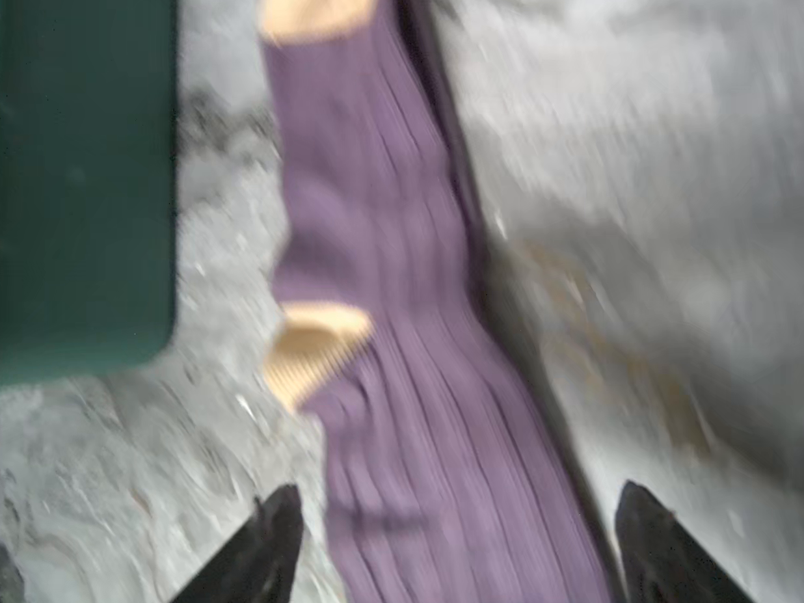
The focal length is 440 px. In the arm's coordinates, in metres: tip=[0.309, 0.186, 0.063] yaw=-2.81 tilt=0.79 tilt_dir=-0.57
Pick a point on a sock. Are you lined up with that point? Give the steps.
Sock: at (466, 555)
Going straight down, the gripper lands at: (536, 458)
Error right in the image ≈ -0.023 m
Error up in the image ≈ -0.031 m
Image right, in the arm's axes = (cos(yaw), sin(yaw)) = (cos(-2.81), sin(-2.81)) = (-0.946, -0.326)
Image up, in the arm's axes = (-sin(yaw), cos(yaw)) = (0.326, -0.946)
Move = error right * image right + error up * image up = -0.023 * (-0.946, -0.326) + (-0.031) * (0.326, -0.946) = (0.012, 0.037) m
Target = tip + move = (0.309, 0.186) + (0.012, 0.037) = (0.321, 0.223) m
Distance to move = sqrt(0.012^2 + 0.037^2) = 0.039 m
Lined up (within 0.02 m)? 0.039 >= 0.02, so no
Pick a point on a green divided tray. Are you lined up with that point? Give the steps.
Green divided tray: at (23, 279)
Going straight down, the gripper lands at: (536, 458)
Error right in the image ≈ -0.212 m
Error up in the image ≈ 0.056 m
Image right, in the arm's axes = (cos(yaw), sin(yaw)) = (cos(-2.81), sin(-2.81)) = (-0.946, -0.326)
Image up, in the arm's axes = (-sin(yaw), cos(yaw)) = (0.326, -0.946)
Move = error right * image right + error up * image up = -0.212 * (-0.946, -0.326) + 0.056 * (0.326, -0.946) = (0.219, 0.016) m
Target = tip + move = (0.309, 0.186) + (0.219, 0.016) = (0.528, 0.202) m
Distance to move = sqrt(0.219^2 + 0.016^2) = 0.220 m
Lined up (within 0.02 m)? 0.220 >= 0.02, so no
